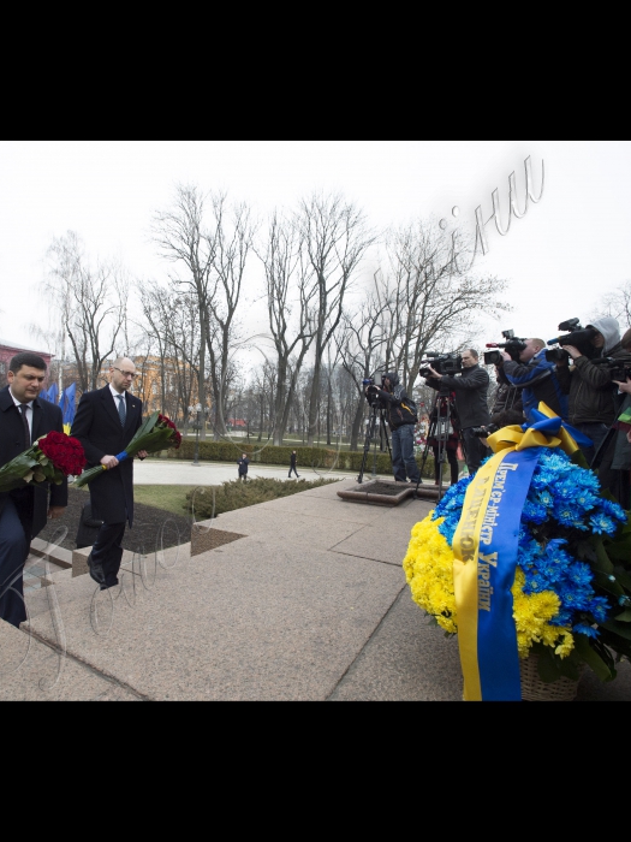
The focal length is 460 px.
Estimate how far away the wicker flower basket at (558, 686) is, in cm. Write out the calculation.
Edges: (521, 681), (578, 681)
True span ≈ 21.1 cm
Span in the image = 578 - 521 = 57 px
Depth = focal length · true span / span in the image = 460 · 21.1 / 57 = 170.3 cm
